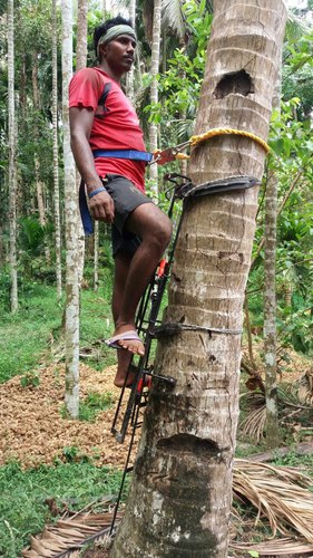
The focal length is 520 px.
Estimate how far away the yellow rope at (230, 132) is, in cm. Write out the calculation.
Edge pixels: (190, 138), (268, 144)
True size ≈ 30.9 cm
Apparent size = √((268 - 190)² + (144 - 138)²) = 78 px
Distance = focal length · true size / apparent size = 520 · 30.9 / 78 = 206.0 cm
